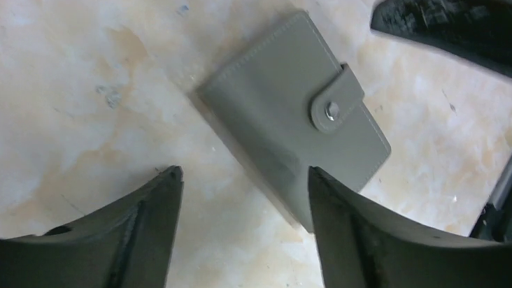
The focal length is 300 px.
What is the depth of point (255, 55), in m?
0.15
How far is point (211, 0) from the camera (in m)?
0.16
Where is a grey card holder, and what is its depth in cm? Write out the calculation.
Pixel: (283, 96)
Opposite edges: (252, 161), (356, 79)
Size in the image = √((356 − 252)² + (161 − 79)²) = 132 px
True size ≈ 7.7 cm
Depth = focal length × true size / size in the image = 300 × 7.7 / 132 = 17.5 cm
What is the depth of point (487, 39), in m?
0.10
